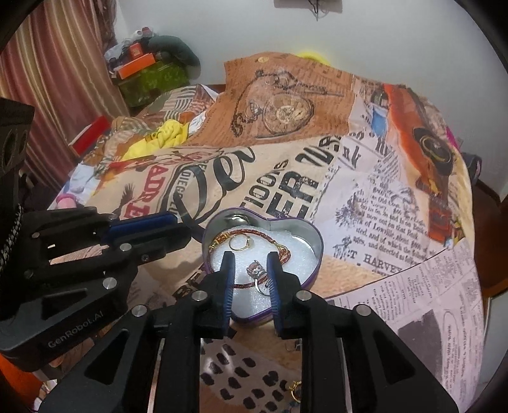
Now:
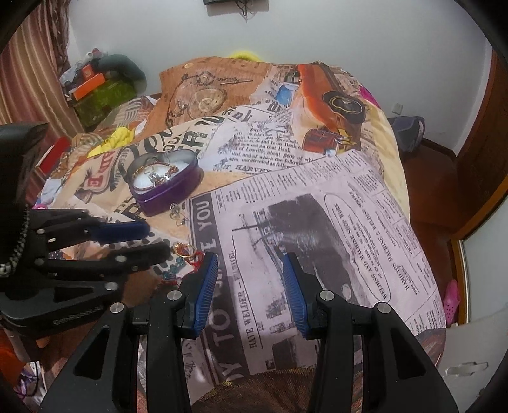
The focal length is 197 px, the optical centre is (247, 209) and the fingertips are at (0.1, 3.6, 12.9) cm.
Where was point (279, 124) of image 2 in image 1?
[401, 185]
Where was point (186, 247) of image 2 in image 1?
[299, 386]
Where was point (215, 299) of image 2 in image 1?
out of view
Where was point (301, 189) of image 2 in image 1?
[426, 303]
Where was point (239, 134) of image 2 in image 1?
[361, 194]
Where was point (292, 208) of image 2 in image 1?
[417, 331]
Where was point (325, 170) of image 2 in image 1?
[444, 272]
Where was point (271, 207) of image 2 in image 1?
[400, 331]
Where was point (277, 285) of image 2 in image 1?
out of view
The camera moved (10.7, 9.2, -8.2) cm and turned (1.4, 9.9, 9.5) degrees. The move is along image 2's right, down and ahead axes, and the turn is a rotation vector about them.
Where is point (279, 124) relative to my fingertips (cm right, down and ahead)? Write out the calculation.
Same point in image 1: (401, 185)
Lens distortion: too large to triangulate
Depth ≈ 31.7 cm
Right of the camera ≈ 5.6 cm
Down from the camera ≈ -14.9 cm
Offset = (right, down, depth) − fingertips = (5.6, -14.9, 31.7) − (0.1, 3.6, 12.9) = (5.5, -18.5, 18.8) cm
Between the fingers? no
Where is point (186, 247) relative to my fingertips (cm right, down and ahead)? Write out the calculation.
Same point in image 1: (299, 386)
Lens distortion: too large to triangulate
Depth ≈ 18.7 cm
Right of the camera ≈ -6.1 cm
Down from the camera ≈ 3.8 cm
Offset = (right, down, depth) − fingertips = (-6.1, 3.8, 18.7) − (0.1, 3.6, 12.9) = (-6.2, 0.2, 5.8) cm
Between the fingers? no
